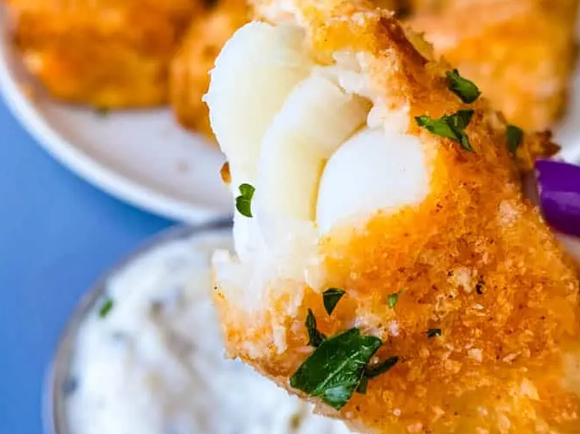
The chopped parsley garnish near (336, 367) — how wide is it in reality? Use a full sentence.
The real-world width of the chopped parsley garnish near (336, 367) is close to 0.4 inches.
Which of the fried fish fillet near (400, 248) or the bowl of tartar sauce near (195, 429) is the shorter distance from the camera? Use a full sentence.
Comparing how far the fried fish fillet near (400, 248) and the bowl of tartar sauce near (195, 429) are from the camera, the nearer is the fried fish fillet.
